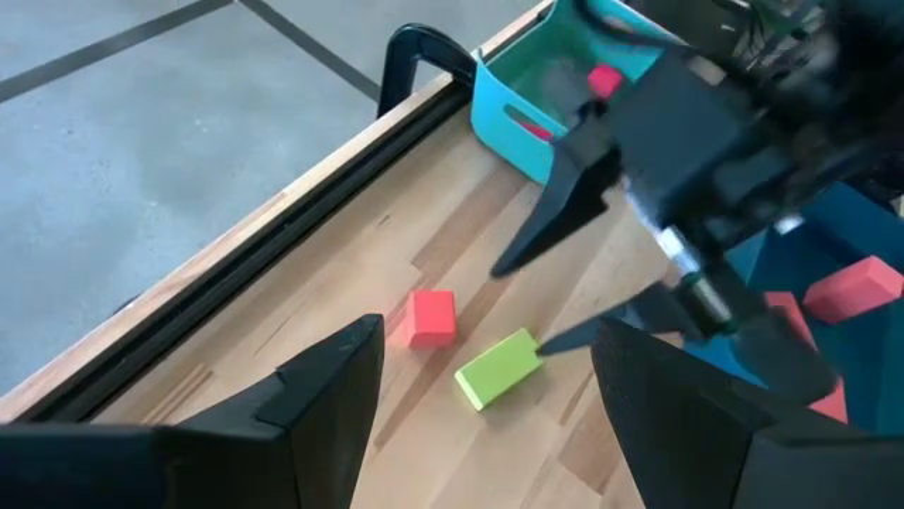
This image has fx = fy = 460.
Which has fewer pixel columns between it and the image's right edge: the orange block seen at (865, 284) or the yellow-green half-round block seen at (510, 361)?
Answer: the orange block
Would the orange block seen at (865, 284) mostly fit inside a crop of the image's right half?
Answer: yes
